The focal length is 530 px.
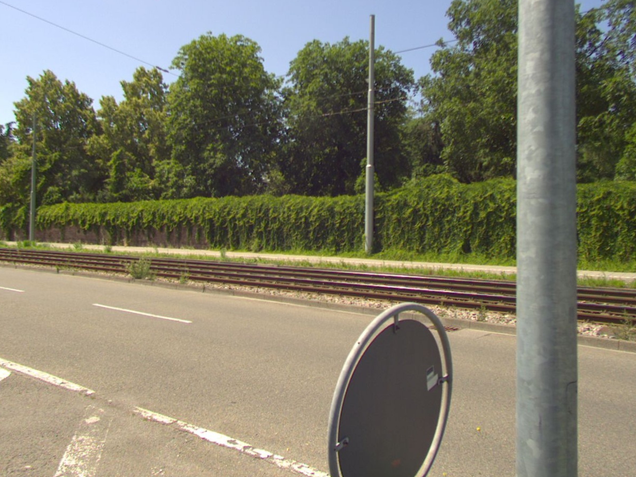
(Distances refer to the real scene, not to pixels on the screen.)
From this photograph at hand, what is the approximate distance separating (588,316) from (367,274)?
29.7ft

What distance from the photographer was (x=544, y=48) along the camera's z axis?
1.59 meters

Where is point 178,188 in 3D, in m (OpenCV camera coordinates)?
(-9.08, -3.13, 33.95)

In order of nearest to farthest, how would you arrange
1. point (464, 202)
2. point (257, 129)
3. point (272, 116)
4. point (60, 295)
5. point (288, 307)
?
point (288, 307), point (60, 295), point (464, 202), point (272, 116), point (257, 129)

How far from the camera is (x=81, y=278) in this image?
51.6 ft

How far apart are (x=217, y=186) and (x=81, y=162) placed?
1993 cm

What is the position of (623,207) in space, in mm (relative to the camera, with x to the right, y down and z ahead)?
(9956, -1001, 18454)

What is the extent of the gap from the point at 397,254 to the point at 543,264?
18.4 ft

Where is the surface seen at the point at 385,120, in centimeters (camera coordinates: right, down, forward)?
(445, -773, 3608)

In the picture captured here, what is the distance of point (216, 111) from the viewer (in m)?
34.2

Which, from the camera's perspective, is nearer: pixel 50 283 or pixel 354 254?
pixel 50 283

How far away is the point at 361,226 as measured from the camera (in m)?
24.3

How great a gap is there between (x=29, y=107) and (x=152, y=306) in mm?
44528

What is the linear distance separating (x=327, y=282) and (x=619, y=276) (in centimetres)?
858

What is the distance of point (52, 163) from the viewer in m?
44.1

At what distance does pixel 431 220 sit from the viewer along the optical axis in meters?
22.3

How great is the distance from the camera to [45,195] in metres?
43.0

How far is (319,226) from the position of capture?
25497 mm

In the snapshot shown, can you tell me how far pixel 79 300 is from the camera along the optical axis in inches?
425

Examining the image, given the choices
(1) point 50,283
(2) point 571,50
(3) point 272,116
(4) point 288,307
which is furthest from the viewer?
(3) point 272,116

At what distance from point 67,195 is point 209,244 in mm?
20800

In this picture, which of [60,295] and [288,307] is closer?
[288,307]

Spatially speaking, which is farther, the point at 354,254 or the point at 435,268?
the point at 354,254
